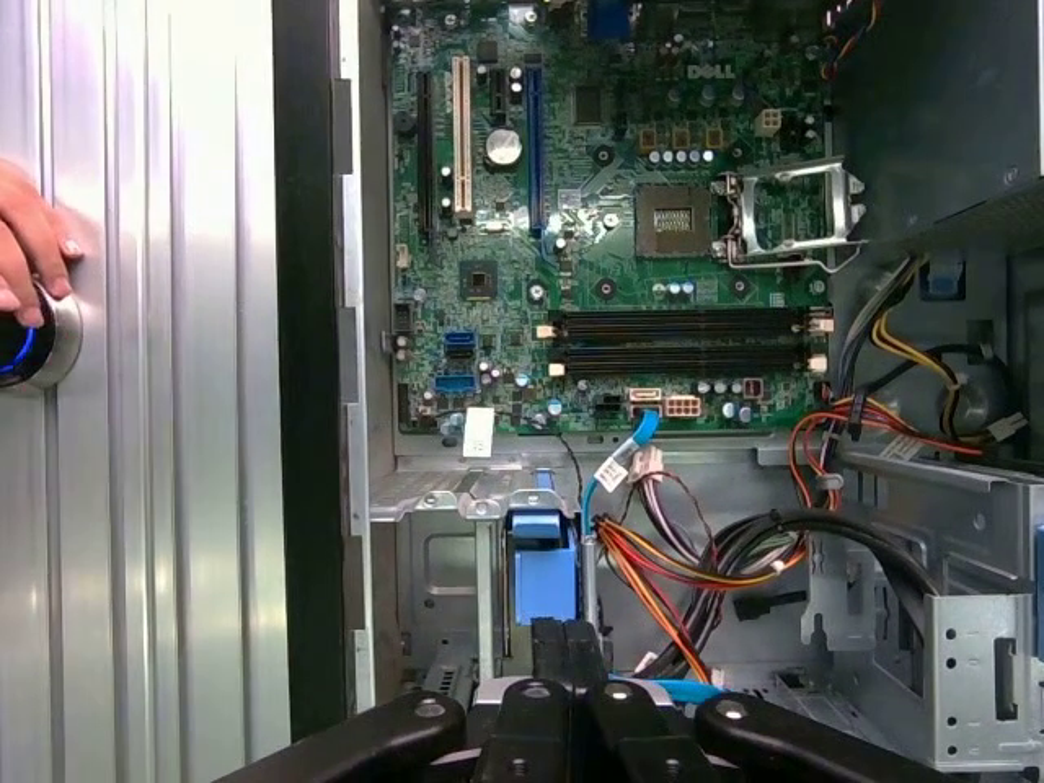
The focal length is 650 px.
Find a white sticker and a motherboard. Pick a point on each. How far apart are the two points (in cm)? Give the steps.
White sticker: at (480, 416), depth ≈ 31.0 cm
Motherboard: at (575, 297), depth ≈ 36.3 cm
Gap in the image plane ≈ 8.2 cm
Depth gap = 36.3 − 31.0 = 5.3 cm
Total distance = √(gap in the image plane² + depth gap²) = √(8.2² + 5.3²) = 9.8 cm
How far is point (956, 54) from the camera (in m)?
0.26
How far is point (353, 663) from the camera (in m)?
0.22
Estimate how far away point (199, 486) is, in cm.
38.9
